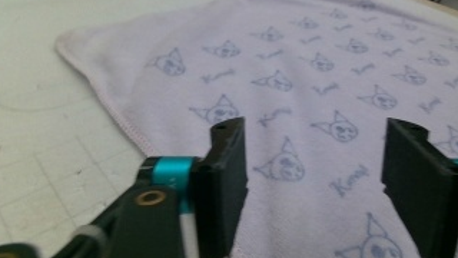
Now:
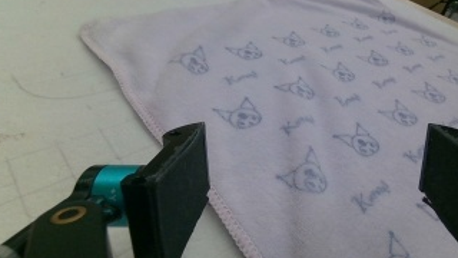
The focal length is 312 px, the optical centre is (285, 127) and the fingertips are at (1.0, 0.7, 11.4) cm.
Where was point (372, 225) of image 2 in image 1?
[350, 208]
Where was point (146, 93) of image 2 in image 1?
[122, 98]
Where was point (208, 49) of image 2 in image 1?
[184, 50]
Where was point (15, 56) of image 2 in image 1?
out of view
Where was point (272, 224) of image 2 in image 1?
[249, 214]
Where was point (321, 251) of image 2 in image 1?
[298, 237]
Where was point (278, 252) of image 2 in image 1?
[255, 242]
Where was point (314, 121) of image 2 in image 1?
[291, 111]
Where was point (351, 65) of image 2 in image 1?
[330, 54]
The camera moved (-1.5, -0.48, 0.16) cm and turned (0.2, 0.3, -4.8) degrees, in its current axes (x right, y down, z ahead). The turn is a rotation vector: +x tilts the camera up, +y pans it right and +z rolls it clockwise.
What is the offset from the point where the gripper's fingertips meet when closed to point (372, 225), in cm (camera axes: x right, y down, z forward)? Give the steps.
In image 1: (350, 208)
Lens distortion: small
Without the rotation = (350, 208) rotated by (-0.2, -0.3, 4.8) degrees = (341, 214)
Shift in x = 341 - 372 = -31 px
Pixels from centre = 341 - 285 = 56 px
Depth = (focal length * move right - pixels from centre * move ahead) / shift = (312 * (-1.5) - 56 * 0.16) / (-31) = (-468 - 8.96) / (-31) = -476.96 / (-31) = 15.4 cm
Right of the camera = (x - centre x) * depth / focal length = (372 - 285) * 15.4 / 312 = 4.3 cm
Down from the camera = (y - centre y) * depth / focal length = (225 - 127) * 15.4 / 312 = 4.8 cm
From the fingertips = (right, down, depth) - fingertips = (4.3, 4.8, 15.4) - (1.0, 0.7, 11.4) = (3.3, 4.1, 4.0) cm
Would closing now pinch that exact spot? no
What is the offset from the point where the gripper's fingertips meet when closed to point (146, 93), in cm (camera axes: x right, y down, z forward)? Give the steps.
In image 1: (122, 98)
Lens distortion: small
Without the rotation = (122, 98) rotated by (-0.2, -0.3, 4.8) degrees = (123, 85)
Shift in x = 123 - 146 = -23 px
Pixels from centre = 123 - 285 = -162 px
Depth = (focal length * move right - pixels from centre * move ahead) / shift = (312 * (-1.5) - (-162) * 0.16) / (-23) = (-468 - (-25.92)) / (-23) = -442.08 / (-23) = 19.2 cm
Right of the camera = (x - centre x) * depth / focal length = (146 - 285) * 19.2 / 312 = -8.6 cm
Down from the camera = (y - centre y) * depth / focal length = (93 - 127) * 19.2 / 312 = -2.1 cm
From the fingertips = (right, down, depth) - fingertips = (-8.6, -2.1, 19.2) - (1.0, 0.7, 11.4) = (-9.6, -2.8, 7.8) cm
Would closing now pinch that exact spot? no
